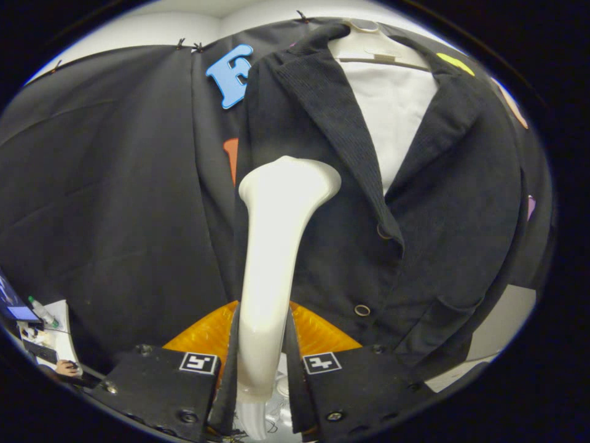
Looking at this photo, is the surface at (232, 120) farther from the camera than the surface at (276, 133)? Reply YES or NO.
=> YES
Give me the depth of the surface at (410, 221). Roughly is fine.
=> I'd estimate 185 millimetres.
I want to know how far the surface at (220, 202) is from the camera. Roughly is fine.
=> Its depth is about 795 millimetres.
